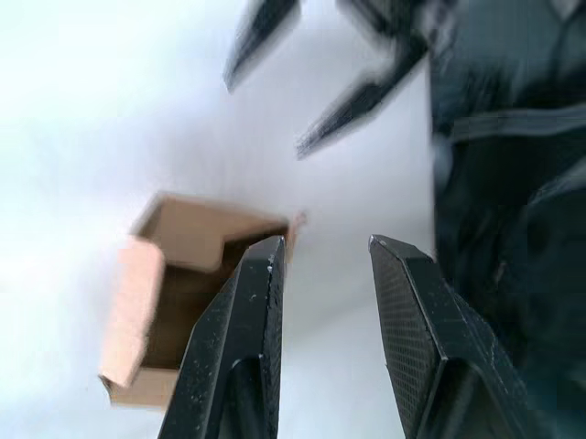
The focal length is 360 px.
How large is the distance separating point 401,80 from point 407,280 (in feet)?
0.42

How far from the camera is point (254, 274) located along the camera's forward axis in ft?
0.24

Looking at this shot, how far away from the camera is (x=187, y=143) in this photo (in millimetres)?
227

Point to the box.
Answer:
(179,293)

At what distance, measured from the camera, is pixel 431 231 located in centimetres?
27.3

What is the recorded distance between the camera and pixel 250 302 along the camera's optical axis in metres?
0.07

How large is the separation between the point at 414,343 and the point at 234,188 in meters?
0.17

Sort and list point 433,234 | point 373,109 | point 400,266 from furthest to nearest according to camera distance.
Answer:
1. point 433,234
2. point 373,109
3. point 400,266

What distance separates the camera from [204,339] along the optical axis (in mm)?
62

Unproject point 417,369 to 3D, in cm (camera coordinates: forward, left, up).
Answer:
(6.4, -2.2, -2.7)

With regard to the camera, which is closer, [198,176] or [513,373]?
[513,373]

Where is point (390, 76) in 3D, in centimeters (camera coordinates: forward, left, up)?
(16.8, -4.6, 6.7)

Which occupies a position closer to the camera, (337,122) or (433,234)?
(337,122)

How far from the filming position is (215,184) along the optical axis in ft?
0.74

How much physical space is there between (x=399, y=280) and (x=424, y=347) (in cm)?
1.7

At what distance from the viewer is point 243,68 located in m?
0.21

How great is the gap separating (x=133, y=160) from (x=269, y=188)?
9.0 cm

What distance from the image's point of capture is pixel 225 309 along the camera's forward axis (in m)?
0.07
